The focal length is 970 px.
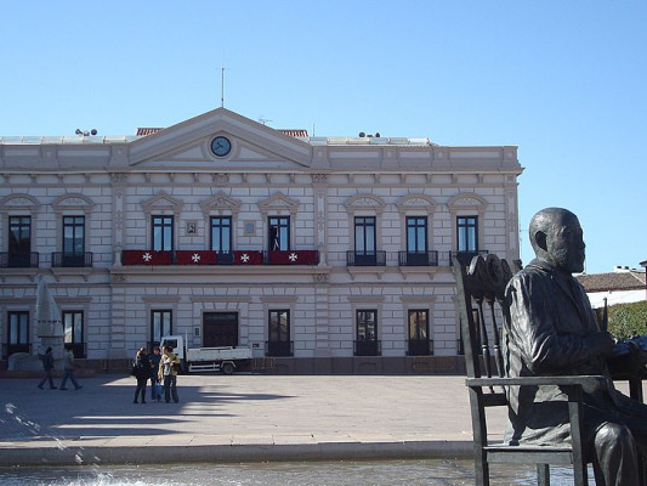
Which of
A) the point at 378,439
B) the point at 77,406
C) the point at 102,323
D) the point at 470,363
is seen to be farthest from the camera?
the point at 102,323

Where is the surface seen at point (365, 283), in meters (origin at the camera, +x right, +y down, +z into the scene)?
(2.09, 2.00, 47.86)

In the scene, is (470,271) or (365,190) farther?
(365,190)

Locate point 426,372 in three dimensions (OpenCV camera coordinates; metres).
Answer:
(4.95, 6.20, 46.72)

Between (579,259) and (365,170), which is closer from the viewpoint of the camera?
(579,259)

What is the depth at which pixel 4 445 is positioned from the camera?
401 inches

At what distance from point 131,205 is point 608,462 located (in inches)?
1720

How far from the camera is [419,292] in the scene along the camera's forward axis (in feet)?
157

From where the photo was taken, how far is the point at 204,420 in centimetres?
1794

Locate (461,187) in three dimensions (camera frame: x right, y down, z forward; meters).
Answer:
(6.86, -2.74, 48.33)

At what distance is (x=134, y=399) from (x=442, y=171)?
85.7 feet

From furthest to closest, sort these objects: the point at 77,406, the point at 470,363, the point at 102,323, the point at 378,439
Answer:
the point at 102,323 > the point at 77,406 > the point at 378,439 > the point at 470,363

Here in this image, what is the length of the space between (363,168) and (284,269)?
20.7 ft

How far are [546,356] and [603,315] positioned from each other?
1.26 meters

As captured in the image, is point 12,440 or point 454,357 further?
point 454,357

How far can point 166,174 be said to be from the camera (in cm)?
4742

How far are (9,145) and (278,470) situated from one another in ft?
135

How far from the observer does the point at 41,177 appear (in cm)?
4734

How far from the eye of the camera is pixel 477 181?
48335 millimetres

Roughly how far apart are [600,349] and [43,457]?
251 inches

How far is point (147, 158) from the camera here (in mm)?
47505

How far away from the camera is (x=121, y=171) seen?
4728 centimetres

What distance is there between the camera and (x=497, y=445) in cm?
586
